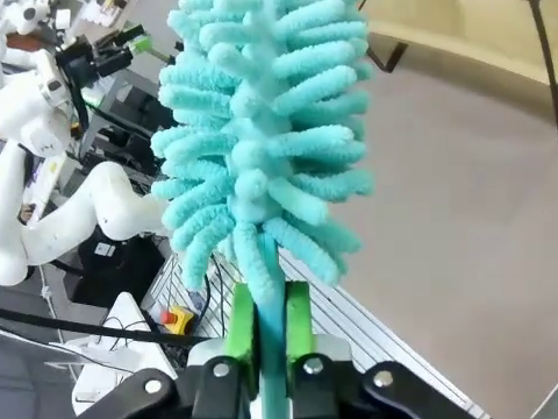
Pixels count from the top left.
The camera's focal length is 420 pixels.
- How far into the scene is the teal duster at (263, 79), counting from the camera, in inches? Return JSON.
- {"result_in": 4.5}
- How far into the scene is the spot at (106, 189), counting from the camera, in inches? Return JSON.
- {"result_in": 39.1}
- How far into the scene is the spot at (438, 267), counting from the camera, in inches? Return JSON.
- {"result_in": 26.1}
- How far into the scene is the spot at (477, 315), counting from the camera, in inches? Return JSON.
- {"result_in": 23.5}
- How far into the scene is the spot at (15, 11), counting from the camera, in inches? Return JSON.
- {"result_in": 63.5}
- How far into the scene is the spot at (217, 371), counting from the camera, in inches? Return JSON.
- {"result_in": 3.8}
